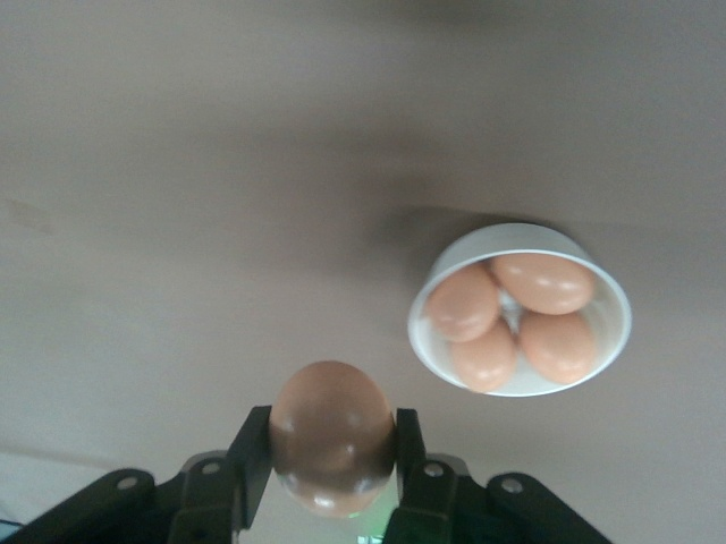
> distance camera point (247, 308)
0.341 meters
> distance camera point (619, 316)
0.235 meters
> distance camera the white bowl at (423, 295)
0.242 meters
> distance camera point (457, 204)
0.255 meters
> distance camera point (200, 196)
0.282 meters
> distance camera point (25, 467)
0.629 meters
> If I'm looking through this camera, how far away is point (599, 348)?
0.253 meters
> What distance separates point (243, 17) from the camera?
0.211 meters
